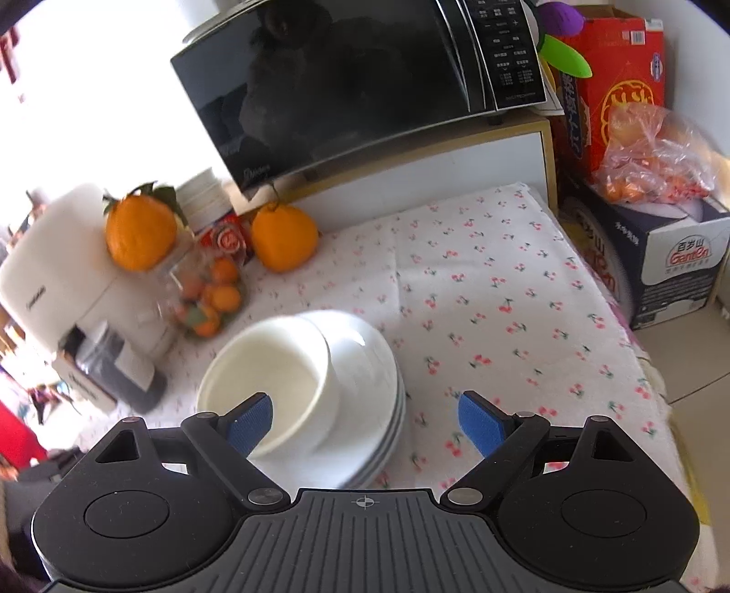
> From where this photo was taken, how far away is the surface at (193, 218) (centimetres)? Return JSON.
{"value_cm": 43.3}
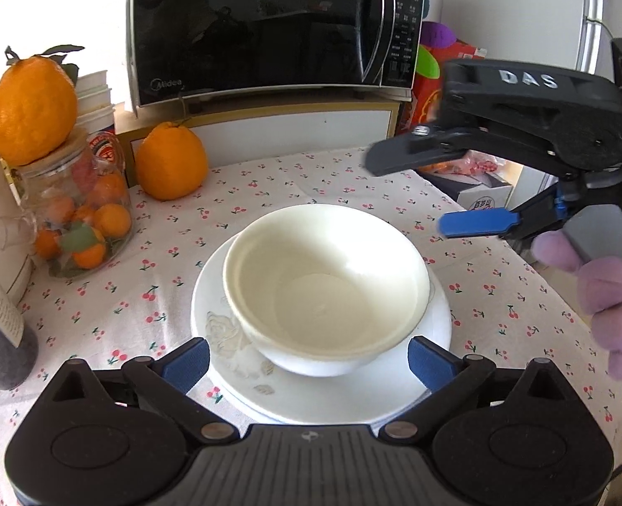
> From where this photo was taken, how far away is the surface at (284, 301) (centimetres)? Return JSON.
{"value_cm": 19.3}
